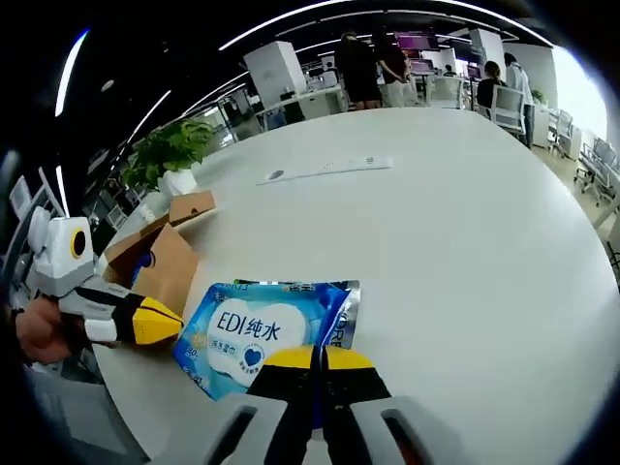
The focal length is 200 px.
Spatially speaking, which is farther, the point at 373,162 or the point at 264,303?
the point at 373,162

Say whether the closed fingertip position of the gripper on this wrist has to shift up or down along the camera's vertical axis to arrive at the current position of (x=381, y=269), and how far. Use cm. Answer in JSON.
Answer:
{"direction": "up", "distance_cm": 3.5}

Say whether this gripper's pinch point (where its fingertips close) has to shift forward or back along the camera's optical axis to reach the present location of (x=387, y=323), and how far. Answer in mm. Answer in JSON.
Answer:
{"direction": "forward", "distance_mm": 38}

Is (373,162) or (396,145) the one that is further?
(396,145)

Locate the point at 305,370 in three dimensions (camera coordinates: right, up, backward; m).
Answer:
(-0.006, -0.053, -0.079)

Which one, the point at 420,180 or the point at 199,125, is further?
the point at 199,125

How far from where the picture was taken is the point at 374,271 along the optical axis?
0.675ft

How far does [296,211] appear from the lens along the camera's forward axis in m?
0.320

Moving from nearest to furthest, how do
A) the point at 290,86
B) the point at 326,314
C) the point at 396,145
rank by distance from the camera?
the point at 326,314
the point at 396,145
the point at 290,86

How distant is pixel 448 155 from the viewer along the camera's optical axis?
0.320 m

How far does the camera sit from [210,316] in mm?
172

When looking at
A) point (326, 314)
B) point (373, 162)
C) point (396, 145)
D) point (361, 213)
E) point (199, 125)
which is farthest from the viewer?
point (199, 125)

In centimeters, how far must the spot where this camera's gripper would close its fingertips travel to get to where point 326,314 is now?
1.5

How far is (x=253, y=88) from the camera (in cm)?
416.2

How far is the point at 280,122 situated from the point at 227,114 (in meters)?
2.585

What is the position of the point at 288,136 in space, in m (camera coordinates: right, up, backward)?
(-0.117, 0.443, -0.704)

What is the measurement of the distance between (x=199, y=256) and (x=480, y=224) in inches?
17.32

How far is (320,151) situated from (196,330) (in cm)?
47.1

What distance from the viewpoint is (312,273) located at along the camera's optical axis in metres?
0.228

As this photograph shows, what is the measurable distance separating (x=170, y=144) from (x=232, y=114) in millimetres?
5851

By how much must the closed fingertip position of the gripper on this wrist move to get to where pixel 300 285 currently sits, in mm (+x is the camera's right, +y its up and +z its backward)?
(-25, 28, -27)

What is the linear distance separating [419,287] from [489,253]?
0.322ft

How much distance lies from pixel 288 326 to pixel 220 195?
18.71 inches

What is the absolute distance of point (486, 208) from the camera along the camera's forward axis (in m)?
0.209

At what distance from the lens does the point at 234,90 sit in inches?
164.39

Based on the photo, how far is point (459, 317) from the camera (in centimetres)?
14.3

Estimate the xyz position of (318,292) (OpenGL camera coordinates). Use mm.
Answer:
(0, -30, -144)
